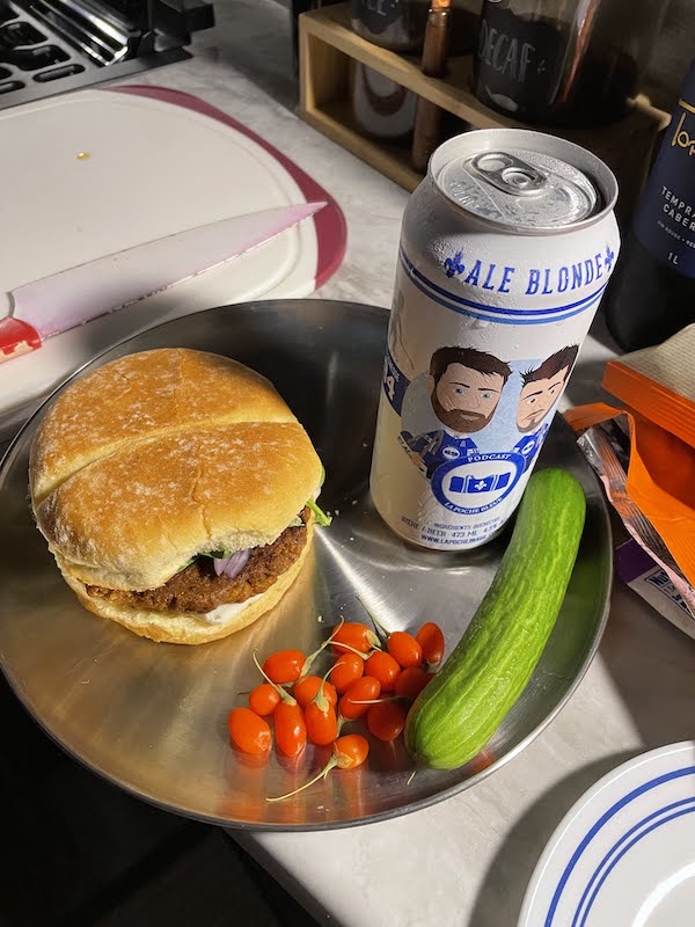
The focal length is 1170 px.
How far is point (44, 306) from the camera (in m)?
0.538
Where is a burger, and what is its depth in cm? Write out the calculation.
Position in the image: (175, 493)
Edges: (80, 379), (270, 608)
Span in pixels = sqrt((270 - 80)^2 + (608 - 379)^2) = 298 px
Real span ≈ 11.1 cm
Distance from the camera = focal length * real span / span in pixels = 1170 * 11.1 / 298 = 43.6 cm
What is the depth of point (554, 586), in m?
0.435
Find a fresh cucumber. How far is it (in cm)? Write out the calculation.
Position in the image: (503, 628)
Edges: (436, 767), (575, 480)
Span in pixels = sqrt((575 - 436)^2 + (767 - 480)^2) = 319 px
Real span ≈ 11.3 cm
Distance from the camera = focal length * real span / span in pixels = 1170 * 11.3 / 319 = 41.4 cm
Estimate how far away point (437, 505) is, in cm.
45.0
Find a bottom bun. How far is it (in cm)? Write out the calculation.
Position in the image: (192, 619)
Edges: (86, 607), (294, 579)
Span in pixels = sqrt((294 - 86)^2 + (607 - 579)^2) = 210 px
Real span ≈ 7.9 cm
Distance from the camera = focal length * real span / span in pixels = 1170 * 7.9 / 210 = 44.0 cm
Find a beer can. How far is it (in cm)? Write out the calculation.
Position in the image: (485, 327)
Edges: (426, 546), (538, 132)
Span in pixels = sqrt((538 - 426)^2 + (546 - 132)^2) = 429 px
Real span ≈ 14.3 cm
Distance from the camera = focal length * real span / span in pixels = 1170 * 14.3 / 429 = 39.0 cm
